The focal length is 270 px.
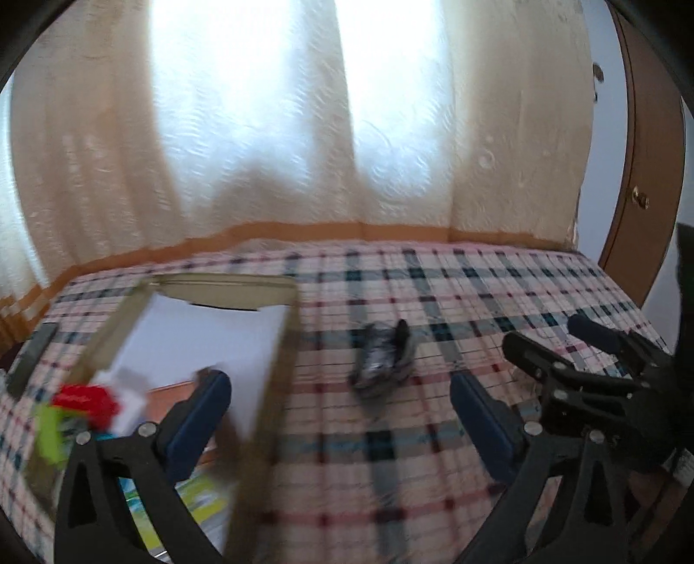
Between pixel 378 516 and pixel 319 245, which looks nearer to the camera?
pixel 378 516

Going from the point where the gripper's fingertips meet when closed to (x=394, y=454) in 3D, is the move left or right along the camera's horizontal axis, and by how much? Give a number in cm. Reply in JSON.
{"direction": "right", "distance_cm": 3.9}

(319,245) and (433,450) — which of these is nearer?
(433,450)

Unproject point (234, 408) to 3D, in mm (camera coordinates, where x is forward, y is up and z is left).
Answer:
(184, -87, 82)

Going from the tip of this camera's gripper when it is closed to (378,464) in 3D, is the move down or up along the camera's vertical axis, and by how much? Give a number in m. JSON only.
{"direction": "down", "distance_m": 0.080}

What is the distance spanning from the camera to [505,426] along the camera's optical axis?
0.06 meters

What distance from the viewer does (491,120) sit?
0.904ft

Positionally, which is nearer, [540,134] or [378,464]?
[378,464]

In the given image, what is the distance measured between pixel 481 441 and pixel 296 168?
35.4 cm

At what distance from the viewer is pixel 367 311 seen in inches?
11.15

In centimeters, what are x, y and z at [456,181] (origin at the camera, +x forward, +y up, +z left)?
(34.9, 17.5, -17.8)

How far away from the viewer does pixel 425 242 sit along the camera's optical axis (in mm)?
406

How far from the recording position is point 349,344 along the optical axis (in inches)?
9.72

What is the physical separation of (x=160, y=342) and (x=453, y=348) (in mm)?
298

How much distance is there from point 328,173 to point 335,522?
14.62 inches

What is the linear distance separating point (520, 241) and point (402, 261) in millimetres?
268

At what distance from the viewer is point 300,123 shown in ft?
0.92

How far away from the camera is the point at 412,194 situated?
0.35 meters

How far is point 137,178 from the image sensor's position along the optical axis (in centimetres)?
28.3

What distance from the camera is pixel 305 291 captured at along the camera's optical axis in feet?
1.03

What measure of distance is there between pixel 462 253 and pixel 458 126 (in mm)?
197

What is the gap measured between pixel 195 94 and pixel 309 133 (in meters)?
0.17

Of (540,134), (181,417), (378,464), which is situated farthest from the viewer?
(540,134)

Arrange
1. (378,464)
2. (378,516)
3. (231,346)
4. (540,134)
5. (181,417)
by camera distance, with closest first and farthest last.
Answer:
1. (181,417)
2. (378,516)
3. (378,464)
4. (231,346)
5. (540,134)

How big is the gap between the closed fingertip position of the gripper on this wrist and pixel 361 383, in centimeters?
6.6

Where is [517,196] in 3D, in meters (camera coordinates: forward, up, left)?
(0.354, 0.170, -0.303)

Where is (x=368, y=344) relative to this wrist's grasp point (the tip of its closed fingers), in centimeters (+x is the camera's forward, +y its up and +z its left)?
(8.2, -0.4, -2.4)
